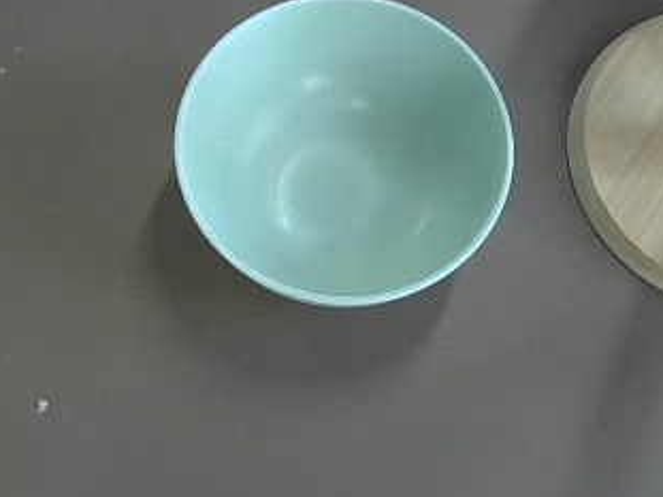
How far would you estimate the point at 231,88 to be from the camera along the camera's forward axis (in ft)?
1.35

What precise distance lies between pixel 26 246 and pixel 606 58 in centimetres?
27.7

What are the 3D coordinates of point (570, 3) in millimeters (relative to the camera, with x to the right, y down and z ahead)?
(117, -120, 479)

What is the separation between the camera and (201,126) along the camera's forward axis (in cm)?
40.1

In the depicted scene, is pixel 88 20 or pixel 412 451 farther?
pixel 88 20

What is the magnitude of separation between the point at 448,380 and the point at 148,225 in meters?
0.15

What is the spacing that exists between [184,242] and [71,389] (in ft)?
0.26

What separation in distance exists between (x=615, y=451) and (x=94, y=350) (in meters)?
0.22

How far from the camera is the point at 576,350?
0.42m

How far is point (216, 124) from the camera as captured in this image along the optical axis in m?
0.41

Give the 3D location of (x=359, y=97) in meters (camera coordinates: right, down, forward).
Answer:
(0.012, -0.067, 0.436)

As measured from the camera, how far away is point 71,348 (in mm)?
420

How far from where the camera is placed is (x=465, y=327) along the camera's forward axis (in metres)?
0.43

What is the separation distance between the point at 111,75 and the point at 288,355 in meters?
0.15

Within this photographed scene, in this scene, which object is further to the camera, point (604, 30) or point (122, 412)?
point (604, 30)

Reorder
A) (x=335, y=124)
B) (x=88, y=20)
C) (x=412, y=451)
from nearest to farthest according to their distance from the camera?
(x=412, y=451), (x=335, y=124), (x=88, y=20)

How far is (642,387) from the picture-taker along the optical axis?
16.56 inches

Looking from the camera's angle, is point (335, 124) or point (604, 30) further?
point (604, 30)

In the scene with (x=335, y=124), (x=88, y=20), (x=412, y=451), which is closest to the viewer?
(x=412, y=451)

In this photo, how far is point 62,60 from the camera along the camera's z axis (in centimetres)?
46.2

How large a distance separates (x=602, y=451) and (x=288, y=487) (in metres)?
0.13

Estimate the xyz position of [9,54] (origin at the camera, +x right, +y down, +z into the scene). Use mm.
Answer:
(-148, -89, 463)

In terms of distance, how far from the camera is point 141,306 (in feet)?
1.40
